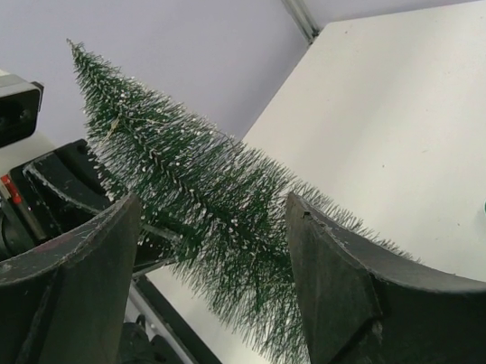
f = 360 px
Along the viewing direction, how far away is the tree @ column 211, row 190 in m? Tell me briefly.
Answer:
The tree @ column 211, row 190 lies at roughly 0.195 meters from the camera.
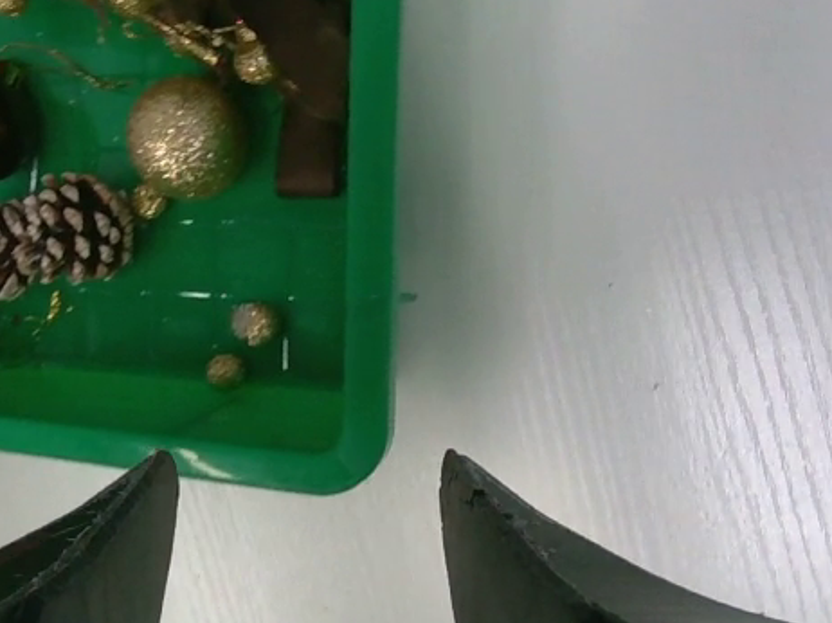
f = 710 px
Along the viewing direction, how far away is the gold ornament @ column 186, row 126 in m? Tell me briefly.
Answer:
The gold ornament @ column 186, row 126 lies at roughly 0.209 meters from the camera.
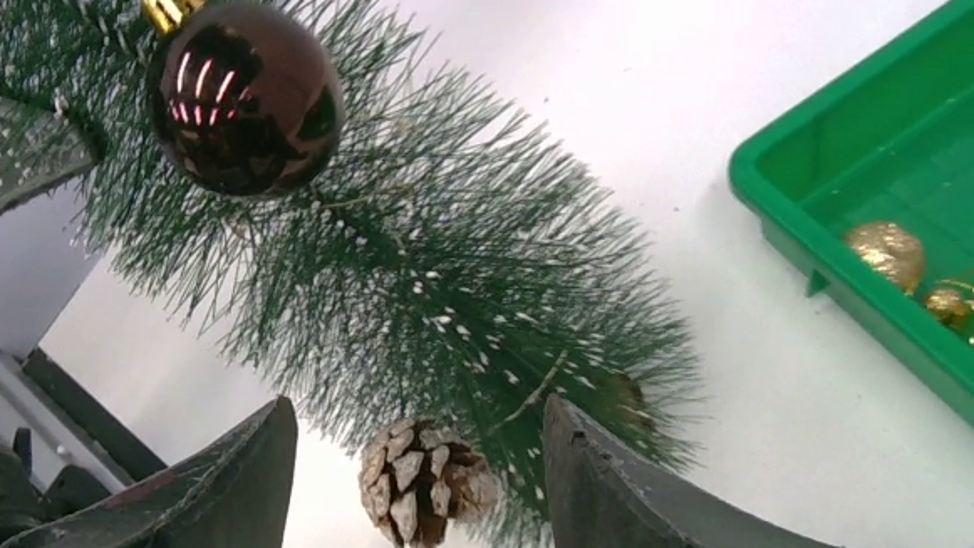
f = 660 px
Along the viewing direction, how far away is the tree @ column 458, row 277 in m? Tell me briefly.
Answer:
The tree @ column 458, row 277 lies at roughly 0.193 meters from the camera.
